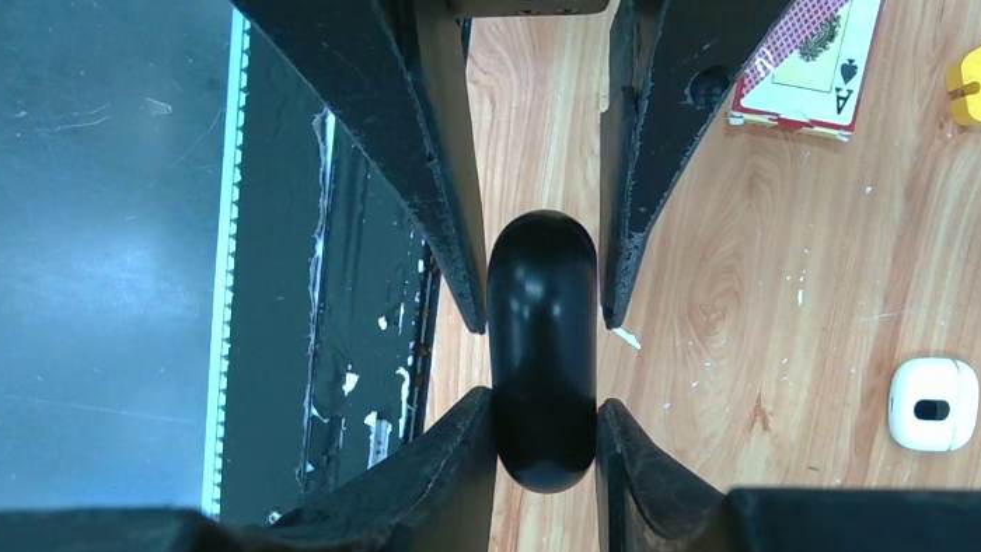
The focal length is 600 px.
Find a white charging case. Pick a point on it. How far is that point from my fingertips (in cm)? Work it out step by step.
Where the fingertips would meet: pixel (545, 405), depth ≈ 14.9 cm
White charging case: pixel (936, 385), depth ≈ 32.9 cm
Forward = object depth − fingertip depth = 32.9 − 14.9 = 18.0 cm
Right of the fingertips ≈ 20.8 cm
Down from the fingertips ≈ 1.1 cm
Total distance = √(forward² + right² + down²) = √(18.0² + 20.8² + 1.1²) = 27.5 cm
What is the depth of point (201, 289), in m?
0.371
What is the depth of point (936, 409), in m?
0.330
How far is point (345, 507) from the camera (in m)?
0.080
